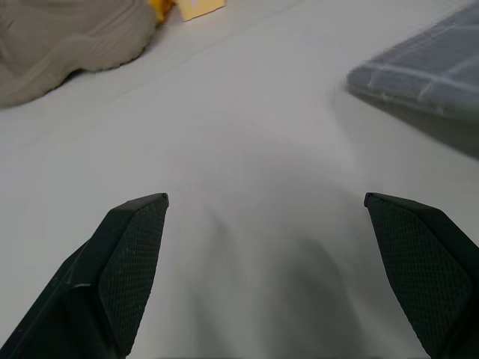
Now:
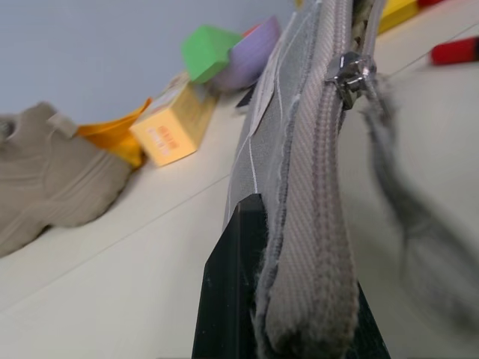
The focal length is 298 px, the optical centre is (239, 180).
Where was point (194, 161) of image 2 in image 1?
[227, 11]
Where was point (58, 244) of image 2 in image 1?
[94, 84]
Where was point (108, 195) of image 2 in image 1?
[144, 37]
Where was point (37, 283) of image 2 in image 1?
[90, 106]
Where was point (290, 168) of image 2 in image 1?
out of view
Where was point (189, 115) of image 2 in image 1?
out of view
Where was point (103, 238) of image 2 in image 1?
[151, 69]
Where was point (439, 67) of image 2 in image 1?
out of view
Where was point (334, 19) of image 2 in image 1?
out of view
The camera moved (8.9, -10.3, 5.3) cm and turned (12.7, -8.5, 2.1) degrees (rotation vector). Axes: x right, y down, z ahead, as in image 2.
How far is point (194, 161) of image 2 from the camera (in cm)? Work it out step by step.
Match in image 1: (227, 11)
Lens distortion: small
Without the rotation = (227, 11) rotated by (-12.7, 8.5, -2.1) degrees = (266, 89)
Disparity in x = 266 - 194 = 72 px
Pixels from centre = 266 - 239 = 27 px
Depth = (focal length * move right - pixels from centre * move ahead) / disparity = (298 * 8.9 - 27 * 5.3) / 72 = (2652.2 - 143.1) / 72 = 2509.1 / 72 = 34.8 cm
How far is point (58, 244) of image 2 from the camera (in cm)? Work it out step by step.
Match in image 1: (94, 84)
Lens distortion: small
Without the rotation = (94, 84) rotated by (-12.7, 8.5, -2.1) degrees = (148, 161)
Disparity in x = 148 - 58 = 90 px
Pixels from centre = 148 - 239 = -91 px
Depth = (focal length * move right - pixels from centre * move ahead) / disparity = (298 * 8.9 - (-91) * 5.3) / 90 = (2652.2 - (-482.3)) / 90 = 3134.5 / 90 = 34.8 cm
